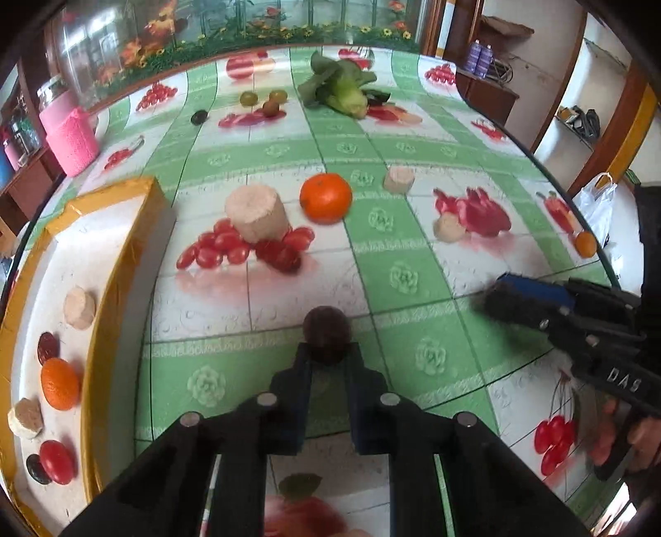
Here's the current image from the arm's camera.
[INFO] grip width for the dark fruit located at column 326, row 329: 2.1 cm.
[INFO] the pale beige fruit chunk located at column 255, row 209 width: 3.3 cm.
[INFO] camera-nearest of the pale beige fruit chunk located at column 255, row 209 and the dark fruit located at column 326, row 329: The dark fruit.
